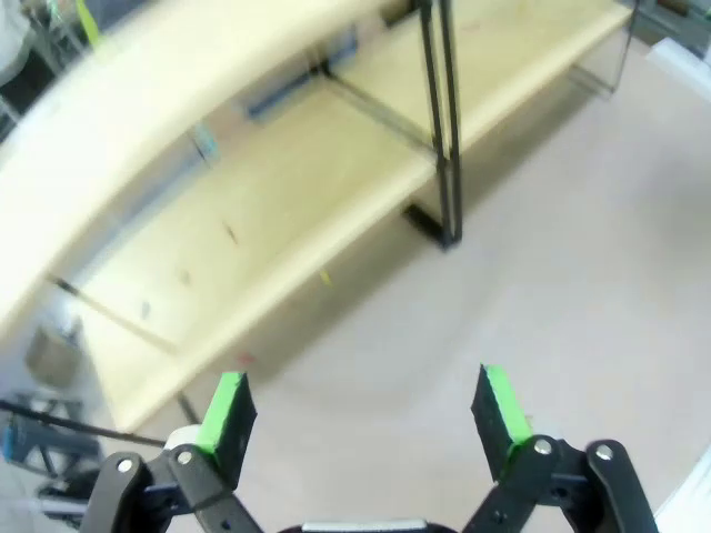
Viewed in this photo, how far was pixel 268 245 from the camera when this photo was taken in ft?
1.189

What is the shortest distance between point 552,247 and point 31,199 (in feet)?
1.741

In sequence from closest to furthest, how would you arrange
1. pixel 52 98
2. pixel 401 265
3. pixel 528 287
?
pixel 52 98, pixel 528 287, pixel 401 265

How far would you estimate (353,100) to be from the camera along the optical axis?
413mm

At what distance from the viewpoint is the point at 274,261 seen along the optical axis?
1.162ft

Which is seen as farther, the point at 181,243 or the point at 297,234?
the point at 181,243

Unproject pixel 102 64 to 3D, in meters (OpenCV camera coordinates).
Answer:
(-0.199, -0.164, 0.244)

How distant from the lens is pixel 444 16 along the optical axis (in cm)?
21.5

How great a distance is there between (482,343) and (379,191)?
21.5 centimetres

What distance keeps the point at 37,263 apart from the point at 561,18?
597 millimetres

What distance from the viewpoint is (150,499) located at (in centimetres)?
8.2

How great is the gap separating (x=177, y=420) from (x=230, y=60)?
467mm

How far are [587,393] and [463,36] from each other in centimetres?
44.3

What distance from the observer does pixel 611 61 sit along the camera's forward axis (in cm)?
56.1

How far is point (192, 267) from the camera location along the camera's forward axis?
1.234 feet

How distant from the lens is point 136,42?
238mm

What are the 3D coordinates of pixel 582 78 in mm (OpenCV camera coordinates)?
(389, -333, 557)

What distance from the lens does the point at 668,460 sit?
0.324 metres

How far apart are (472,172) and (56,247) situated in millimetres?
497

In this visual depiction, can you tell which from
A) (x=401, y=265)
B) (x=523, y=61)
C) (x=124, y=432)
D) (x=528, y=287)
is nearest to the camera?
(x=124, y=432)

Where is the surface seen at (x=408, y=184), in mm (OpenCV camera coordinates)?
(47, -78, 353)

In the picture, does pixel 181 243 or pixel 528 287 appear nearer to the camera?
pixel 181 243

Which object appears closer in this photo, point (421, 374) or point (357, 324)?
point (421, 374)
